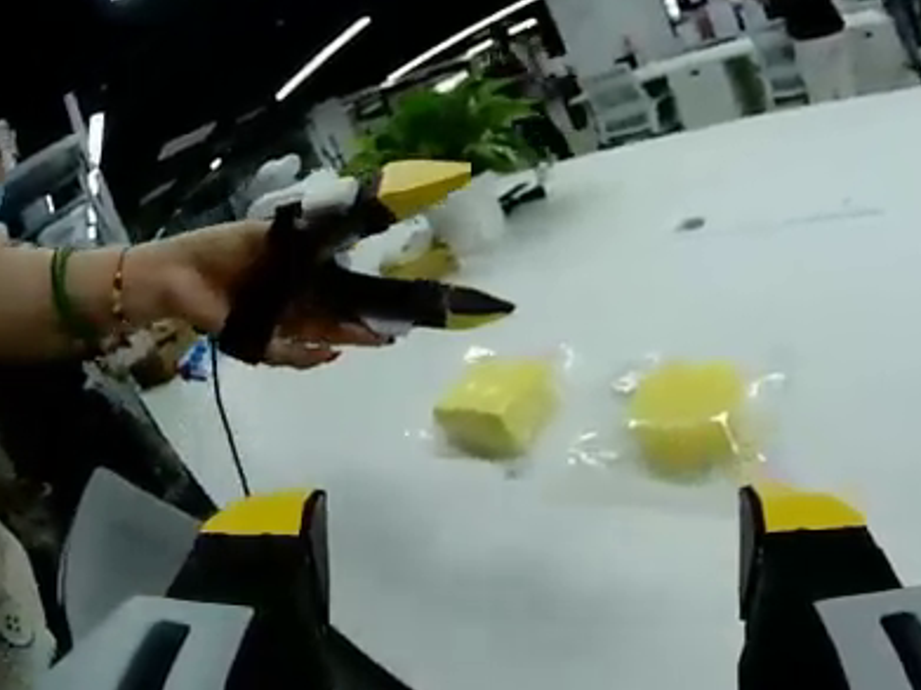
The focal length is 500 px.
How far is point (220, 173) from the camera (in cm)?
484.9
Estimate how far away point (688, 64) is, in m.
2.883
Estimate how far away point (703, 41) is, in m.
4.877
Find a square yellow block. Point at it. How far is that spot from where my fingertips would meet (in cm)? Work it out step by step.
Where the fingertips would meet: pixel (572, 480), depth ≈ 12.8 cm
Square yellow block: pixel (491, 408), depth ≈ 37.8 cm
Ahead = object depth - fingertip depth = 37.8 - 12.8 = 25.0 cm
Right of the fingertips ≈ -4.2 cm
Down from the fingertips ≈ 4.7 cm
Total distance = √(ahead² + right² + down²) = √(25.0² + (-4.2)² + 4.7²) = 25.8 cm
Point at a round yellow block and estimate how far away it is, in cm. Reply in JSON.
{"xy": [684, 415], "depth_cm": 28.9}
